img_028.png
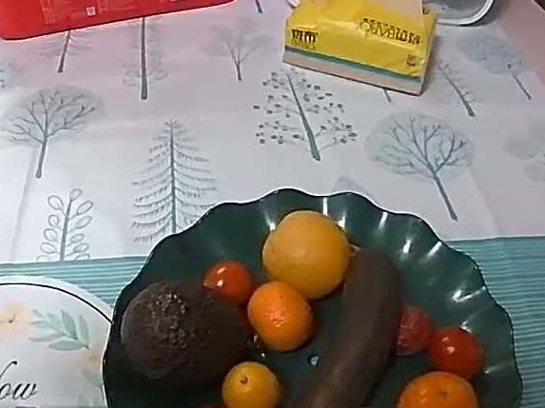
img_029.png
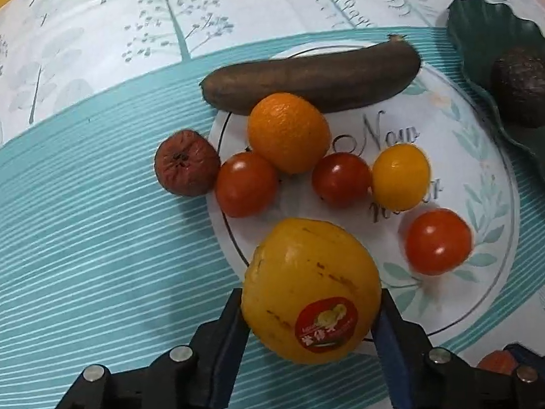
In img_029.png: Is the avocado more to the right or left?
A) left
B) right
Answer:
B
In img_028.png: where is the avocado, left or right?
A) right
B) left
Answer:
B
